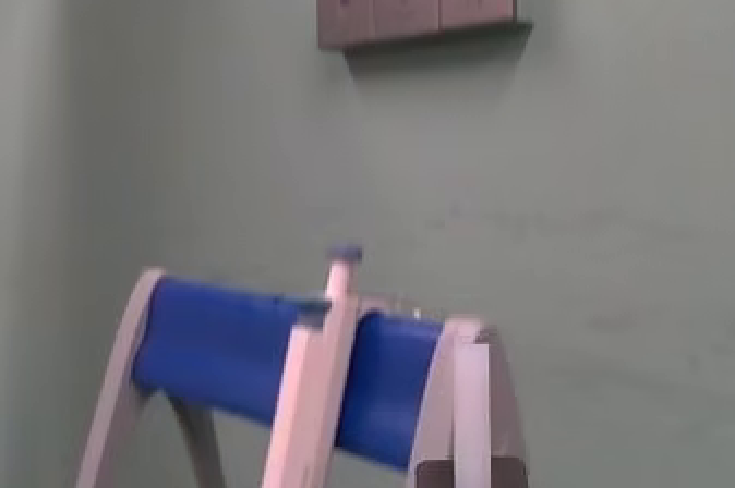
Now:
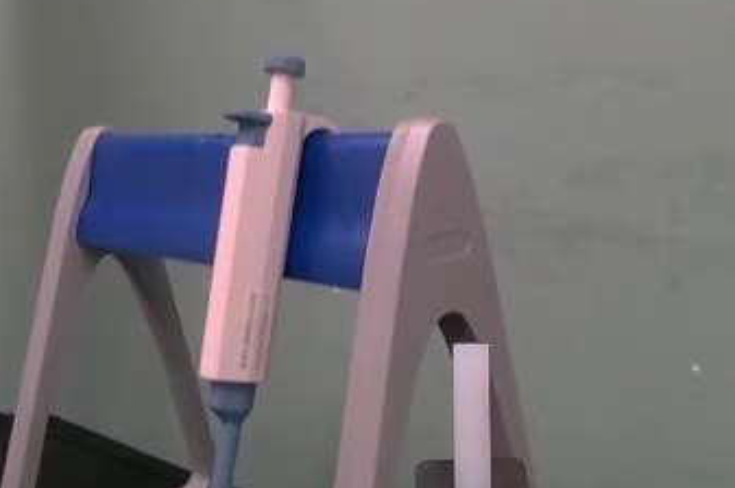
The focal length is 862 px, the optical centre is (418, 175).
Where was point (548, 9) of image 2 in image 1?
[578, 158]
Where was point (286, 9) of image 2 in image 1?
[327, 133]
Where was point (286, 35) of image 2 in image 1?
[326, 159]
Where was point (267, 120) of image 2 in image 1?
[326, 305]
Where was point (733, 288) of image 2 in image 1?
out of view
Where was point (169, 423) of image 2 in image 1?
out of view
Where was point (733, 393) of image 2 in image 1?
out of view
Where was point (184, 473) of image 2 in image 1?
out of view
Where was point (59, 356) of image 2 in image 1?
out of view
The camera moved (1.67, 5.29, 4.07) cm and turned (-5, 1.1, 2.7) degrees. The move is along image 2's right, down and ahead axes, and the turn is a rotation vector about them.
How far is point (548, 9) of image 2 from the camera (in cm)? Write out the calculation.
Same point in image 1: (578, 158)
Lens distortion: small
Corrected for the turn = (578, 158) rotated by (5, -1.1, -2.7) degrees = (559, 75)
Parallax in y = 75 − 9 = 66 px
Pixels from centre = 75 − 175 = -100 px
Depth = (focal length × move down − pixels from centre × move ahead) ÷ parallax = (862 × 5.29 − (-100) × 4.07) ÷ 66 = (4559.98 − (-407)) ÷ 66 = 4966.98 ÷ 66 = 75.3 cm
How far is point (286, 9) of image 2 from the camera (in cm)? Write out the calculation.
Same point in image 1: (327, 133)
Lens distortion: small
Corrected for the turn = (327, 133) rotated by (5, -1.1, -2.7) degrees = (306, 62)
Parallax in y = 62 − 9 = 53 px
Pixels from centre = 62 − 175 = -113 px
Depth = (focal length × move down − pixels from centre × move ahead) ÷ parallax = (862 × 5.29 − (-113) × 4.07) ÷ 53 = (4559.98 − (-459.91)) ÷ 53 = 5019.89 ÷ 53 = 94.7 cm
